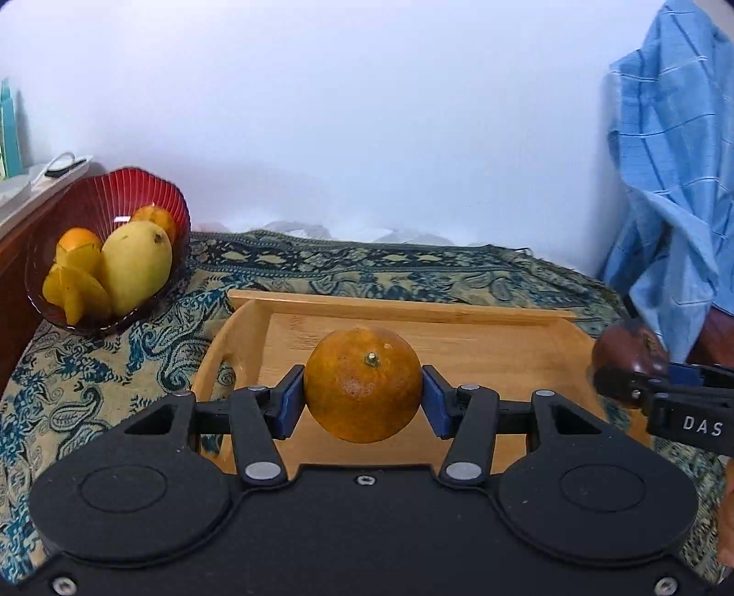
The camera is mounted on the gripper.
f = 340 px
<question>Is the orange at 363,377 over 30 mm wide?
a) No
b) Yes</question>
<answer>b) Yes</answer>
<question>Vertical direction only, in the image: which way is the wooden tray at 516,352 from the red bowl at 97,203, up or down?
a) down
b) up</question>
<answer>a) down</answer>
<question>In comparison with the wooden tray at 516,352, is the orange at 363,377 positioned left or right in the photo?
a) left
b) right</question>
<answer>a) left</answer>
